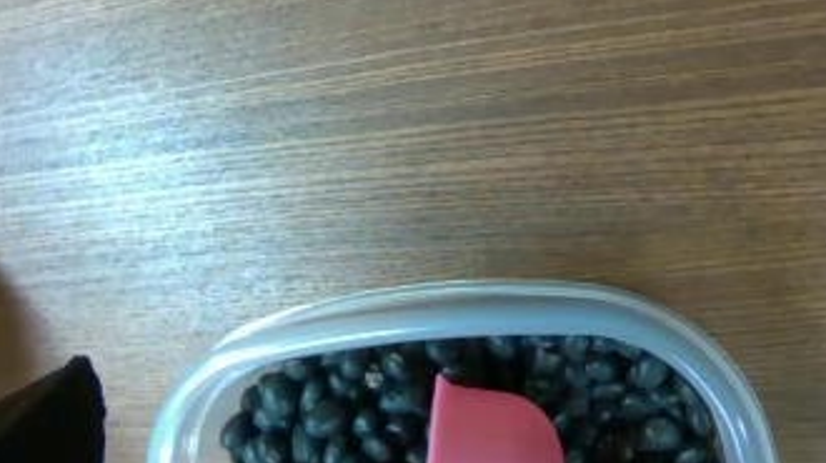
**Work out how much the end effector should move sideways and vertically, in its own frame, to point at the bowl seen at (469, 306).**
left: 0.007 meters, down: 0.053 meters

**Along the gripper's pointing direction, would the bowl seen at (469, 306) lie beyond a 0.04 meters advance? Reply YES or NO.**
YES

